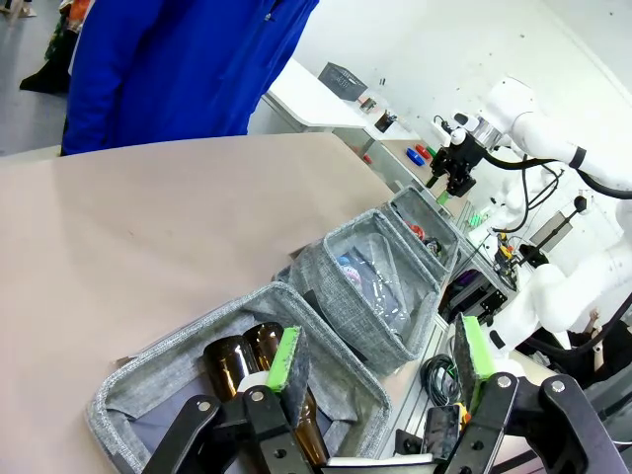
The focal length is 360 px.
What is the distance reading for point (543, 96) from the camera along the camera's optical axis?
1.827 metres

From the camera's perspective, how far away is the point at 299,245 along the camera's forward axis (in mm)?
695

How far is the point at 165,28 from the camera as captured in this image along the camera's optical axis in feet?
1.650

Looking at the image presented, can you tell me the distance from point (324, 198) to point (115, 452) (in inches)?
30.47

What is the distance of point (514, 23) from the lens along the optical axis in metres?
1.745

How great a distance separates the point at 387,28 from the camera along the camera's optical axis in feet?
6.787

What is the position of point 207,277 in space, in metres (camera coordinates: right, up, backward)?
(-0.151, -0.050, -0.486)

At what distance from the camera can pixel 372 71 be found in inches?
87.18

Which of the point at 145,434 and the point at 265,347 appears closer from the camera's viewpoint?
the point at 145,434

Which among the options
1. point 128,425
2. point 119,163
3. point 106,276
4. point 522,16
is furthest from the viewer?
point 522,16

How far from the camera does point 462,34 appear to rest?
1.915 m

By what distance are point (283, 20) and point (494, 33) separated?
75.85 inches

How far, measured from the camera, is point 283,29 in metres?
0.655

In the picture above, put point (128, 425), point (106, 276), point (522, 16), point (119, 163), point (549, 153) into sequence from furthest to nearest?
point (522, 16), point (549, 153), point (119, 163), point (106, 276), point (128, 425)

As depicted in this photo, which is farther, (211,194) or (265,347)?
(211,194)

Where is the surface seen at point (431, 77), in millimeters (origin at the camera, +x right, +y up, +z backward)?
(755, 1079, -2095)

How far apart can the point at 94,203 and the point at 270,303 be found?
0.280m

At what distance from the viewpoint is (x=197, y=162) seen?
65.3 cm

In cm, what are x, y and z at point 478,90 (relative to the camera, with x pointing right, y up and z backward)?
(105.0, 98.1, -200.6)

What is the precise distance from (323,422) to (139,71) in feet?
2.101

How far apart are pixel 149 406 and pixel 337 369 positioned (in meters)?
0.234

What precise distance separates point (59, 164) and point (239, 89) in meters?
0.406

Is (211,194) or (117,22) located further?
(211,194)
